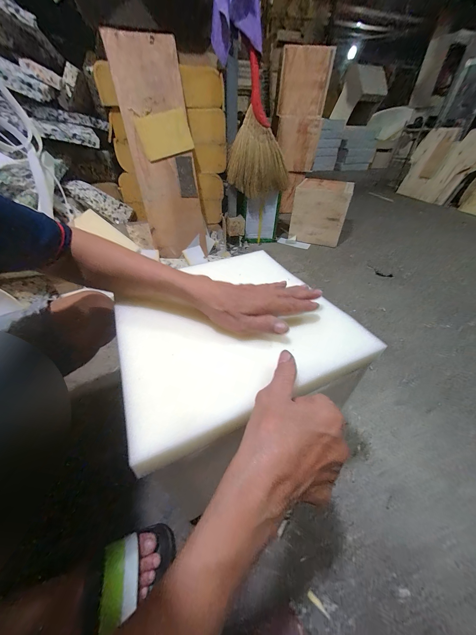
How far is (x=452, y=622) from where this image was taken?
0.34 m

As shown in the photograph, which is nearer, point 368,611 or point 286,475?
point 286,475

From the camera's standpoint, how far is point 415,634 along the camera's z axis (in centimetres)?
33.4

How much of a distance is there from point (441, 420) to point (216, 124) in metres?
1.34

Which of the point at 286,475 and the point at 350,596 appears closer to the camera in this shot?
the point at 286,475

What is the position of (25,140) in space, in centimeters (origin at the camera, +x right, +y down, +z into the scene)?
(-77.5, -64.5, 81.2)

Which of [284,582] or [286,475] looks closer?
[286,475]

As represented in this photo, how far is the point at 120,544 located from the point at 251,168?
4.361 ft

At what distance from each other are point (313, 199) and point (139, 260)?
1277 millimetres

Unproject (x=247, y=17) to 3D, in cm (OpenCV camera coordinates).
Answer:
(3.2, -103.0, 76.3)

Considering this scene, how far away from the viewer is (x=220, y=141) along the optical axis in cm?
100.9

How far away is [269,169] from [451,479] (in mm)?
1320

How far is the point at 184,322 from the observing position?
315 millimetres

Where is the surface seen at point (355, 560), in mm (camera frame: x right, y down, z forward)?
(206, 425, 389)

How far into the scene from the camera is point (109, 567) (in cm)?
33.8

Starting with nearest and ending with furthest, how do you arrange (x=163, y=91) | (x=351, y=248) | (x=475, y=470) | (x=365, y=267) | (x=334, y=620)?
(x=334, y=620) < (x=475, y=470) < (x=163, y=91) < (x=365, y=267) < (x=351, y=248)

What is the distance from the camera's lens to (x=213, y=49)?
2.955 feet

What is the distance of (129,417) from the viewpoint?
0.21 meters

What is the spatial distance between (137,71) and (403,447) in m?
1.50

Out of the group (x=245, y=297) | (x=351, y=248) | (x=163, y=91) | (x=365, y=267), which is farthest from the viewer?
(x=351, y=248)

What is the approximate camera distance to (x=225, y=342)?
0.29 m

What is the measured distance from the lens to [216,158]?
1.06 m

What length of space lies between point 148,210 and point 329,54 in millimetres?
1193
